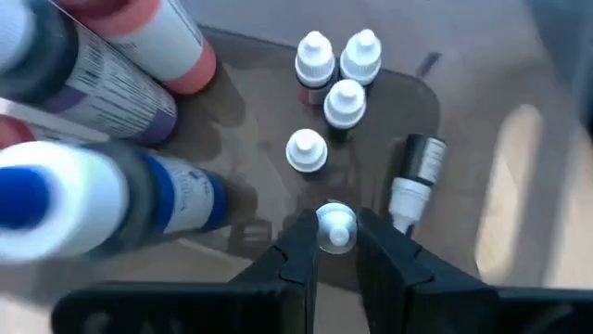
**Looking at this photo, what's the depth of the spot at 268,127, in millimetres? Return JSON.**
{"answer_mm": 168}

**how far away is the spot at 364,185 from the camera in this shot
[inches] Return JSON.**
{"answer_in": 6.3}

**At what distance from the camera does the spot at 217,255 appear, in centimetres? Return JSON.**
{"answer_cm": 15.8}

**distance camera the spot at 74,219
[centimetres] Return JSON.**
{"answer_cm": 6.7}

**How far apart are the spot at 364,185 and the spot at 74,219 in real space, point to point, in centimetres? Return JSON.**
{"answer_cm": 12.6}

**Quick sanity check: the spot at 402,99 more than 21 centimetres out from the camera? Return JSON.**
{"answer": false}

